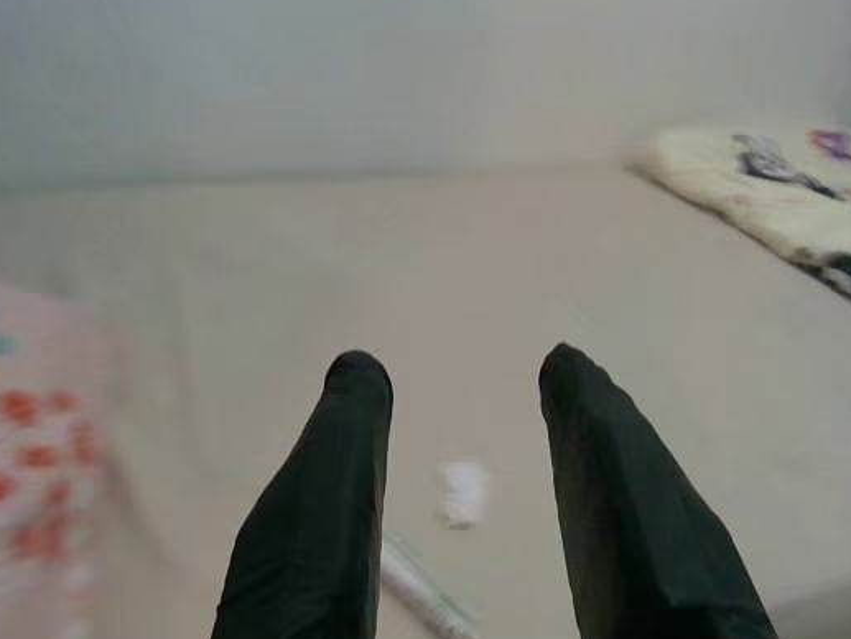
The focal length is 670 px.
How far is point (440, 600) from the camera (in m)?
0.51
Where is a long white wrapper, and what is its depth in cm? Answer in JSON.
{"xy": [404, 575], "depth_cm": 52.0}
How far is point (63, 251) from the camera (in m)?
0.86
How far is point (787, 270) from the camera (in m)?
1.01
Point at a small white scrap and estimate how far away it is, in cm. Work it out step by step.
Pixel: (466, 480)
Edges: (443, 494), (486, 494)
Size in pixels = 486 - 443 = 43 px
Real size ≈ 3.9 cm
Distance = focal length * real size / size in pixels = 670 * 3.9 / 43 = 60.8 cm
